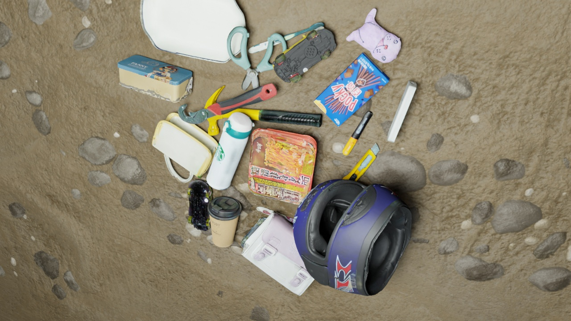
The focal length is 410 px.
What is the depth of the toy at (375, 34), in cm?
86.2
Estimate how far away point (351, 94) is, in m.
0.91
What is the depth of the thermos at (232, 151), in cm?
102.5
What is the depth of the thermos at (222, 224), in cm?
113.9
